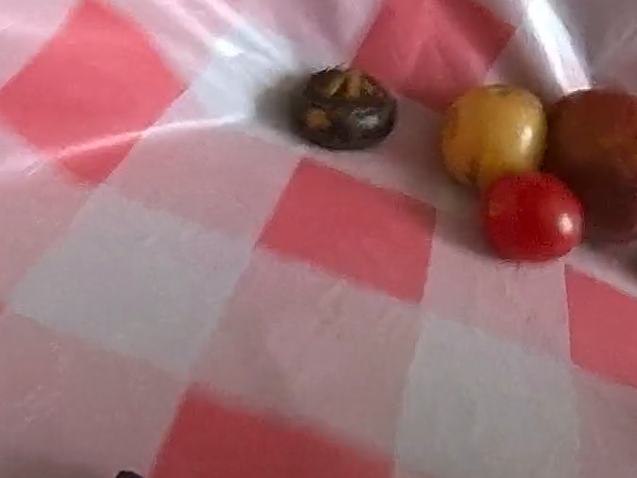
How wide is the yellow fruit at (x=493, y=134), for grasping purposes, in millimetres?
43 millimetres.
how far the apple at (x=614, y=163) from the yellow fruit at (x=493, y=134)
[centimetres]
4.8 centimetres.
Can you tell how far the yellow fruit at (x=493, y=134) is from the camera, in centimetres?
21.5 centimetres.
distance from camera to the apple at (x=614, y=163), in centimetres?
20.8 centimetres.
